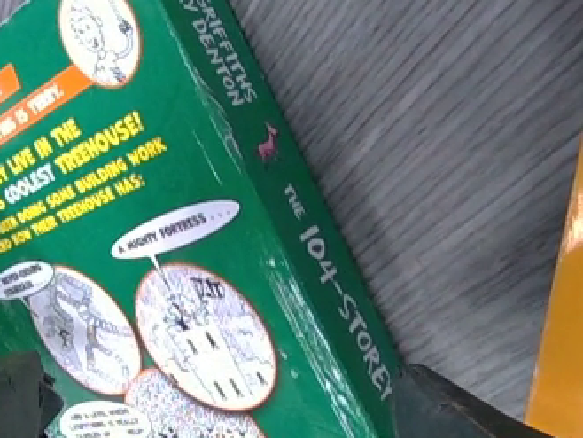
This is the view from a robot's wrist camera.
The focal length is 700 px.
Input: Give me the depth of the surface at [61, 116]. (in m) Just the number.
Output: 0.169
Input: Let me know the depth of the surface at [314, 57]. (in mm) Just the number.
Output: 156
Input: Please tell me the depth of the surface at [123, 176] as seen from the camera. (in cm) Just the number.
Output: 16.7
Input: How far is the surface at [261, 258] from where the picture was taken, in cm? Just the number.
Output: 15.7
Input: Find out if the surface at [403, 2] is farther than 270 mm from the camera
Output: No
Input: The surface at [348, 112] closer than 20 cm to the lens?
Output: Yes
